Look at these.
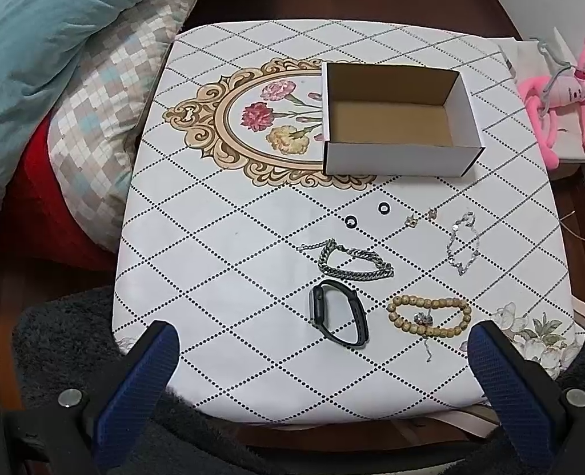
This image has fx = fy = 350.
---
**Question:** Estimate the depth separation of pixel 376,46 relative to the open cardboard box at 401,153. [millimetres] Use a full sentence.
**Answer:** Compared with the open cardboard box at 401,153, pixel 376,46 is farther from the lens by 111 millimeters.

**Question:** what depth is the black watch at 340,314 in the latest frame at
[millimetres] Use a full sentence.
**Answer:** Judging by eye, the black watch at 340,314 in the latest frame is 360 millimeters from the camera.

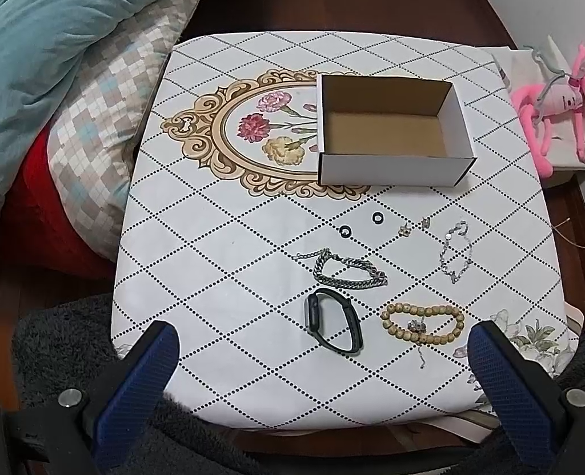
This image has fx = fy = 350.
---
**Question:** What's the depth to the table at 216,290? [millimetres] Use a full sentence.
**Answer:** The table at 216,290 lies at roughly 382 millimeters from the camera.

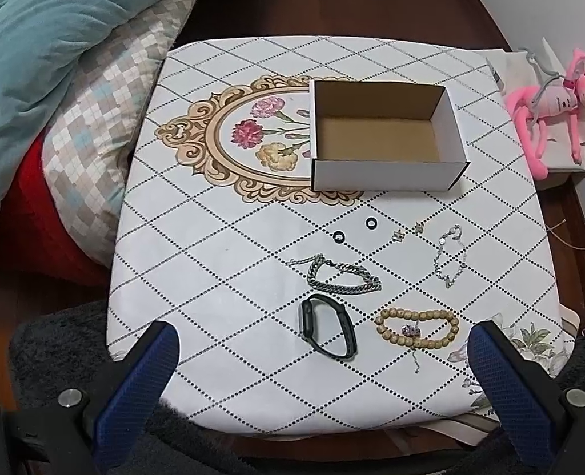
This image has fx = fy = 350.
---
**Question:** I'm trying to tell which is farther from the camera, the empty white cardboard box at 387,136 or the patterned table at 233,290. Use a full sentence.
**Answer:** Depth comparison of the empty white cardboard box at 387,136 and the patterned table at 233,290: the farther is the empty white cardboard box.

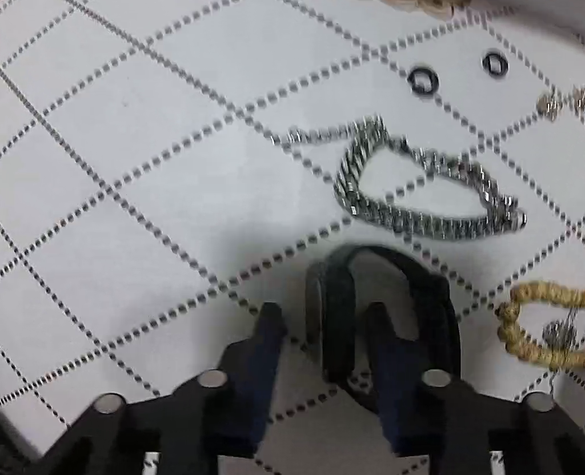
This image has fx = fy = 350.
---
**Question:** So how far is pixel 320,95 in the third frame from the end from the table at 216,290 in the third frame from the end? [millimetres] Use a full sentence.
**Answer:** The straight-line distance between pixel 320,95 in the third frame from the end and the table at 216,290 in the third frame from the end is 250 millimeters.

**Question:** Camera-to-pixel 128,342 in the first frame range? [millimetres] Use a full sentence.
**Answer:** The depth at pixel 128,342 in the first frame is 358 millimeters.

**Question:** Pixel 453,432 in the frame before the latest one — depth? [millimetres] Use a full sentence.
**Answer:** Seen from the camera, pixel 453,432 in the frame before the latest one lies at a depth of 373 millimeters.

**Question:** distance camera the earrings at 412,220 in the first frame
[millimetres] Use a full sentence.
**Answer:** The camera sees the earrings at 412,220 in the first frame at a depth of 385 millimeters.

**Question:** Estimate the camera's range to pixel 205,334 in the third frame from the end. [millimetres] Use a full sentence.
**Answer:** The distance from the camera to pixel 205,334 in the third frame from the end comes out to 366 millimeters.

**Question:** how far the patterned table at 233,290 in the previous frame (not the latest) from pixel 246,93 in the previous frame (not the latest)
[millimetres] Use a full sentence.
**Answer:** The distance separating the patterned table at 233,290 in the previous frame (not the latest) and pixel 246,93 in the previous frame (not the latest) is roughly 284 millimeters.

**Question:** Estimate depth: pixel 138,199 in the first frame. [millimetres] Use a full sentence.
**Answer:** The camera is separated from pixel 138,199 in the first frame by 411 millimeters.

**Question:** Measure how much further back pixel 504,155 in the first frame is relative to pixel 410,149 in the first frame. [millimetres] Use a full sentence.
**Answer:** Measured from the camera, pixel 504,155 in the first frame sits behind pixel 410,149 in the first frame by 54 millimeters.

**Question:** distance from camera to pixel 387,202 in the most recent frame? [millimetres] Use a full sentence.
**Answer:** In camera coordinates, pixel 387,202 in the most recent frame has a depth of 132 millimeters.

